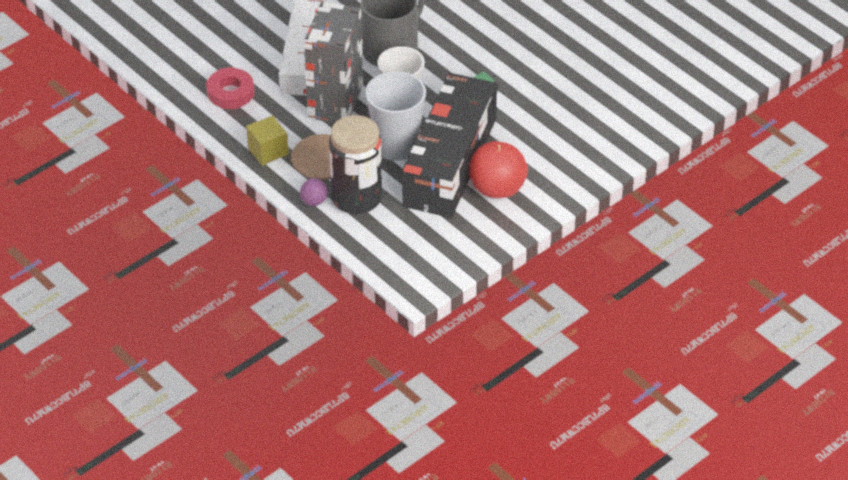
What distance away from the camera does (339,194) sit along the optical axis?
11.393ft

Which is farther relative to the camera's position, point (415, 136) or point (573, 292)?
point (573, 292)

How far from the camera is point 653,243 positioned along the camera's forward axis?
465.7cm

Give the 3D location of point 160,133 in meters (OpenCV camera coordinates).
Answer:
(-0.524, -0.212, 4.865)

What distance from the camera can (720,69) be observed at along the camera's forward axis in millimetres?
3708

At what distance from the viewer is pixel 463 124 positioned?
11.537 ft

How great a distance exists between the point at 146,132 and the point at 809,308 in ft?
4.44

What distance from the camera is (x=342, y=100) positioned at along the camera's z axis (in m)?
3.59

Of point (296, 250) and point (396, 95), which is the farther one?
point (296, 250)

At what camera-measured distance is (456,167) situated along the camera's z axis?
3456 millimetres

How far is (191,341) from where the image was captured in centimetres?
448.8

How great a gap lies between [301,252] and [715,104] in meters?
1.21

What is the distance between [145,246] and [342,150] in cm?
132.0

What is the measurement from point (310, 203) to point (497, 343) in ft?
3.50

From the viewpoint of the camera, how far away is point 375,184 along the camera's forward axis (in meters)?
3.46

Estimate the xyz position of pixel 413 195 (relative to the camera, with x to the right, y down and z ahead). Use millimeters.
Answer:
(-15, -63, 3482)

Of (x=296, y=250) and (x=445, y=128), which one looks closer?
(x=445, y=128)
